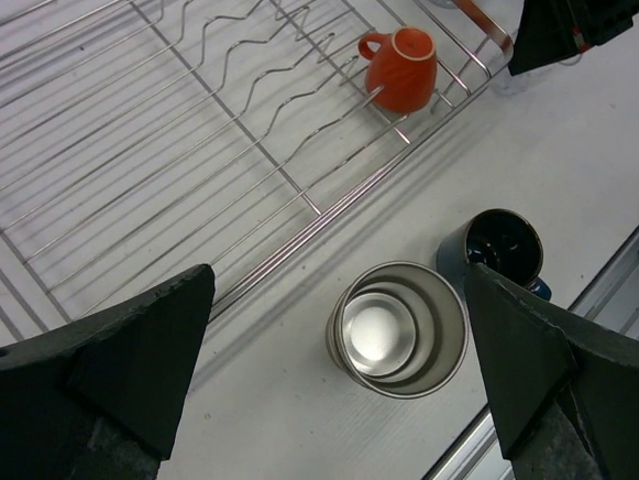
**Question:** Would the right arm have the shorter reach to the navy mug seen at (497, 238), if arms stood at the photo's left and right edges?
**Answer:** Yes.

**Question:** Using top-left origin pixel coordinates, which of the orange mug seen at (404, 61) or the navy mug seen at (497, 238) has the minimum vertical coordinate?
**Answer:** The orange mug.

